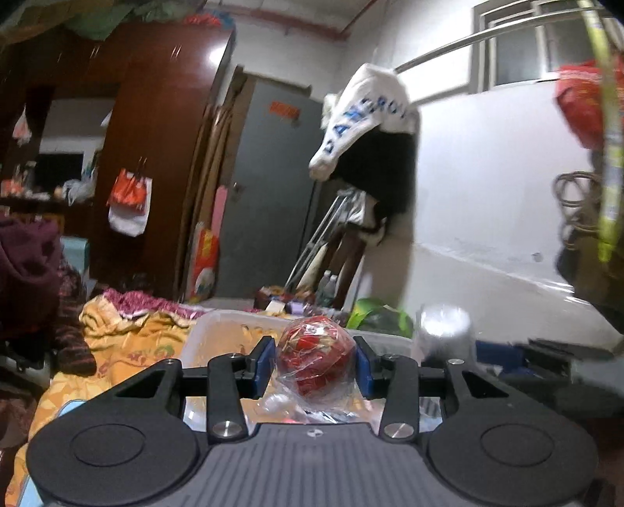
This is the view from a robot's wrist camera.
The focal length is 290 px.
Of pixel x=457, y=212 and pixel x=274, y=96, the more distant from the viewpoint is pixel x=274, y=96.
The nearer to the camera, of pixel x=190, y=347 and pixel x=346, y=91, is pixel x=190, y=347.
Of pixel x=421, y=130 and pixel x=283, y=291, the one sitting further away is pixel x=283, y=291.
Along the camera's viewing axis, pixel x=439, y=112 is 1.06 m out.
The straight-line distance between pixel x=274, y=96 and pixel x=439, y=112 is 1.70 m.
